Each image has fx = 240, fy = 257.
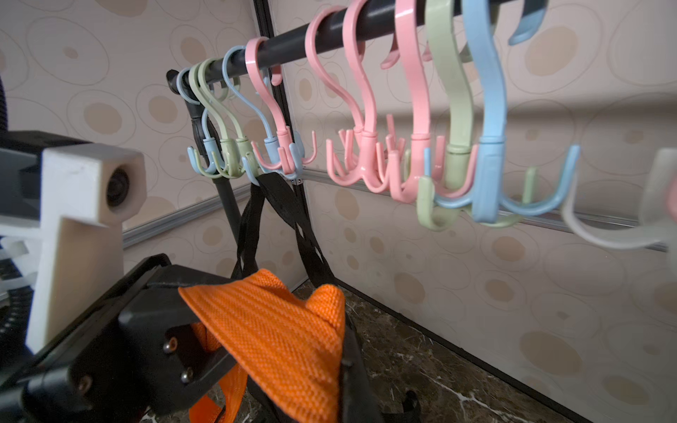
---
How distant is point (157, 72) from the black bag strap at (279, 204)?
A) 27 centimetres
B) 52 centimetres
B)
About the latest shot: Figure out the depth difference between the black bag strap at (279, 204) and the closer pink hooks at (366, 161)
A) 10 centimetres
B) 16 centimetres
A)
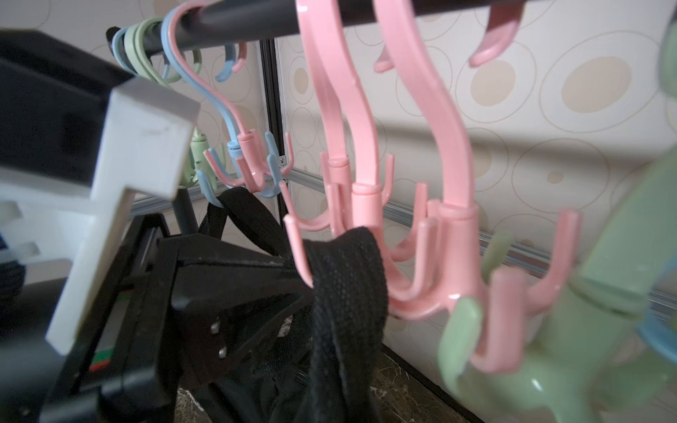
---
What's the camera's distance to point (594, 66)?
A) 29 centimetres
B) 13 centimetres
A)
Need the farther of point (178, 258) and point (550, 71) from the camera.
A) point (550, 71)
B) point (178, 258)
A)
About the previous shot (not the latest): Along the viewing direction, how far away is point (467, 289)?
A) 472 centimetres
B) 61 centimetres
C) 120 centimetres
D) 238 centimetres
B)
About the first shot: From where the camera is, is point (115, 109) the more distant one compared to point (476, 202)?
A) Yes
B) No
A)
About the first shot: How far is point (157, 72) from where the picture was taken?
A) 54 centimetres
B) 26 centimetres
A)
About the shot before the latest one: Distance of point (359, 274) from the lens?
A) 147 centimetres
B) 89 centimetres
B)
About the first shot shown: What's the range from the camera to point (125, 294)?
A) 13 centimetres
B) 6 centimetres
A)
